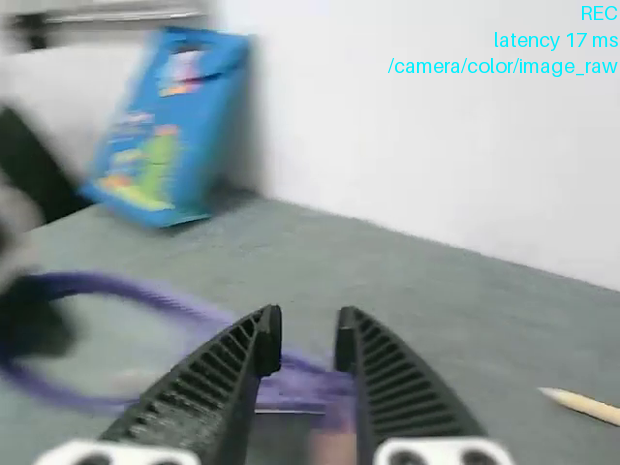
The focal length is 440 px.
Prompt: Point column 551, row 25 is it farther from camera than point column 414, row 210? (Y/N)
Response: N.

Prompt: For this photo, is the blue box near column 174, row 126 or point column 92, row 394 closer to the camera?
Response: Point column 92, row 394 is in front.

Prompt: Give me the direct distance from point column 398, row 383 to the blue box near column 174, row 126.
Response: Around 54.0 centimetres, point to point.

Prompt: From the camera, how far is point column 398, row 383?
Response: 9.3 centimetres from the camera.

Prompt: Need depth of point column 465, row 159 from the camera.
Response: The camera is 46.0 centimetres from point column 465, row 159.

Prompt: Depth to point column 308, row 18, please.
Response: The camera is 51.2 centimetres from point column 308, row 18.

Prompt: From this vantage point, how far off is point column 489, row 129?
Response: Its depth is about 43.4 centimetres.

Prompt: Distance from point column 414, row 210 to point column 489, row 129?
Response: Approximately 12.7 centimetres.

